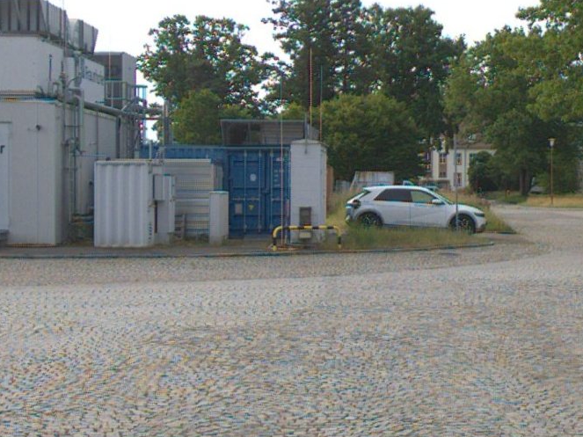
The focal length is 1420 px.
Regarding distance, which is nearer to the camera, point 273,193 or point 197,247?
point 197,247

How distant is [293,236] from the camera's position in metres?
37.1

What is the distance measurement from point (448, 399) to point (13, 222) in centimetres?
2630

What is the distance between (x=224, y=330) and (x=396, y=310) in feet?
12.1

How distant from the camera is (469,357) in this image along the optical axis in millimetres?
13856

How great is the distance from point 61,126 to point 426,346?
75.4 feet

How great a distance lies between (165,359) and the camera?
13.2 metres

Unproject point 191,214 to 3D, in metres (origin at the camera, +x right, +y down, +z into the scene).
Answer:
(-2.75, -0.09, 39.25)

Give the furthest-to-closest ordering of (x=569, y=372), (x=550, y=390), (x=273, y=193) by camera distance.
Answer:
1. (x=273, y=193)
2. (x=569, y=372)
3. (x=550, y=390)

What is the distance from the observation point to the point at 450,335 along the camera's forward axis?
16.1 m

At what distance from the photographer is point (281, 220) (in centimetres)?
4144

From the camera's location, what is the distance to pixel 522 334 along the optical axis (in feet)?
53.2

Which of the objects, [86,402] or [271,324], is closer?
[86,402]

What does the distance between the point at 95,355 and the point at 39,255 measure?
2090 centimetres

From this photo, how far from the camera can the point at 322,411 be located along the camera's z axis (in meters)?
10.2

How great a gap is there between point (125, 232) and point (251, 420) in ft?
85.6

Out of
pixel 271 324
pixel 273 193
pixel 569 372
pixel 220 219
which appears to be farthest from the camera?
pixel 273 193

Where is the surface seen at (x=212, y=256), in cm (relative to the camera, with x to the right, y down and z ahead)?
(-190, 87, 3469)

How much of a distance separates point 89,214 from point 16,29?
5.17 m

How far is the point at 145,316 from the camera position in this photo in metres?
17.2

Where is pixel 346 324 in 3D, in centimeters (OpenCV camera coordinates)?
(65, 121, 1690)

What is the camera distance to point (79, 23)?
41777 millimetres
